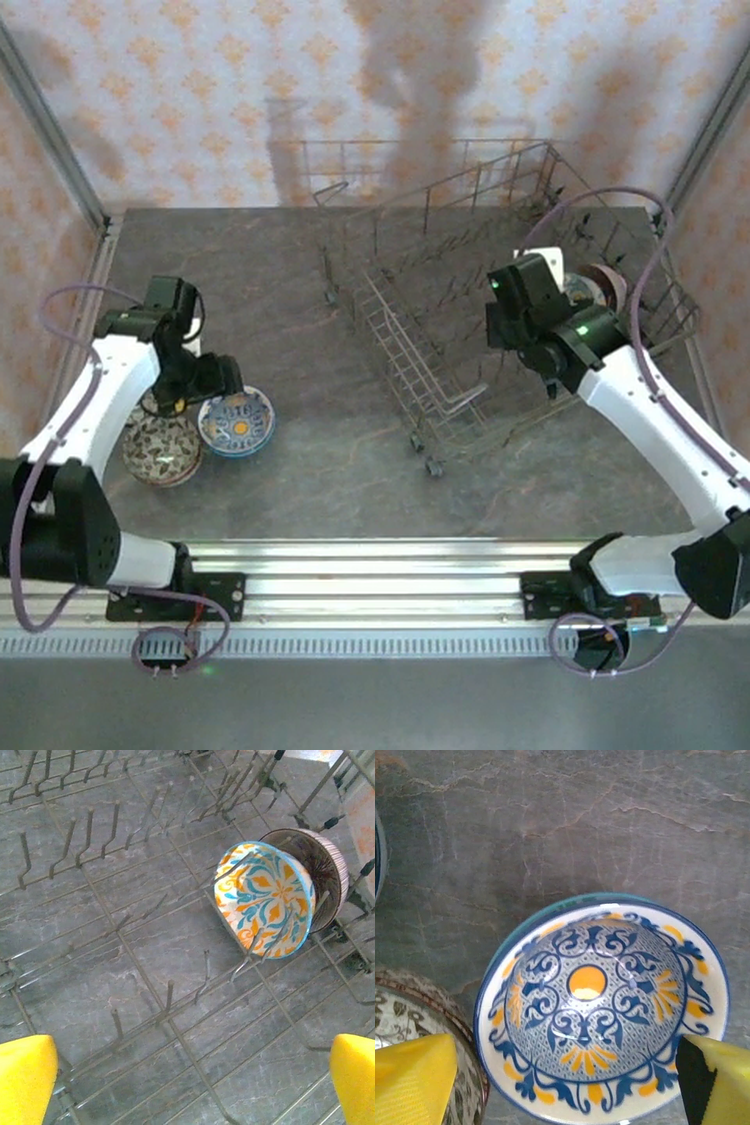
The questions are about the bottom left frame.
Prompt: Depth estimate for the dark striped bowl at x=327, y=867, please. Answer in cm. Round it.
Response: 28 centimeters

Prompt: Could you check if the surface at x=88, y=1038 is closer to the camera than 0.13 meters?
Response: No

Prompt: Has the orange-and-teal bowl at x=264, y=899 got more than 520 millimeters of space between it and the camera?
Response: No

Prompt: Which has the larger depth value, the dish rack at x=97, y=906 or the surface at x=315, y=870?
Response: The dish rack at x=97, y=906

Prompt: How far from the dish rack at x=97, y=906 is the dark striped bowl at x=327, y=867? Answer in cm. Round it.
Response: 25 centimeters

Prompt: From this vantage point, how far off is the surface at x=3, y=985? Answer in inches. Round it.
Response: 11 inches

